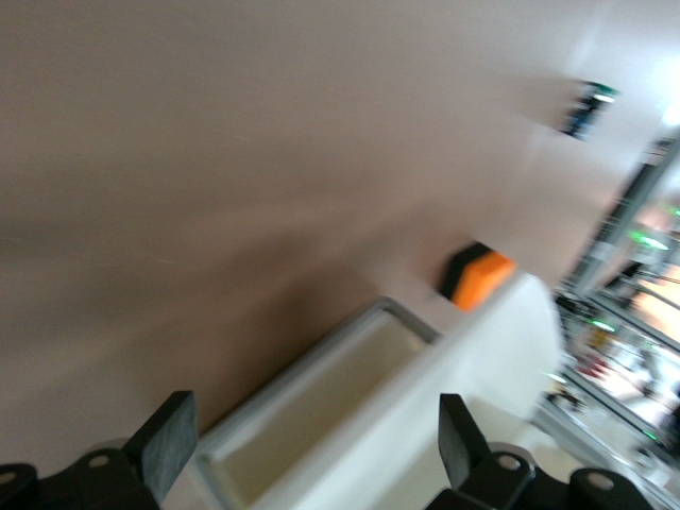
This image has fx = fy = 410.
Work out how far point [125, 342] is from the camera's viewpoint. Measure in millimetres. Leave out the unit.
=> 287
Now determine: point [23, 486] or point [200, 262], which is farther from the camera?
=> point [200, 262]
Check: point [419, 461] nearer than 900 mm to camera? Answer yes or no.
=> Yes.
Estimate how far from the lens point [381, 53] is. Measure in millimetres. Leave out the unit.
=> 300
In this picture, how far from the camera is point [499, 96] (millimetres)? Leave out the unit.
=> 443
